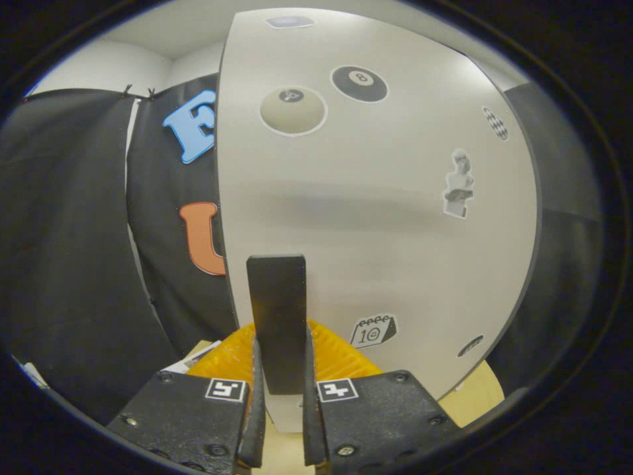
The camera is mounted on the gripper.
Estimate the camera's range to point (261, 332). Answer in a sentence.
=> Its depth is about 11.7 cm.
How far off is the flat dark handle at (277, 316) from whoever took this picture? Answer in a sentence.
=> It's 12.0 cm away.
Who's farther from the camera here, point (171, 296) or point (339, 376)? Answer in a sentence.
=> Point (171, 296) is deeper.
Check whether the distance from the camera to point (147, 206) exceeds 40 cm.
=> Yes.
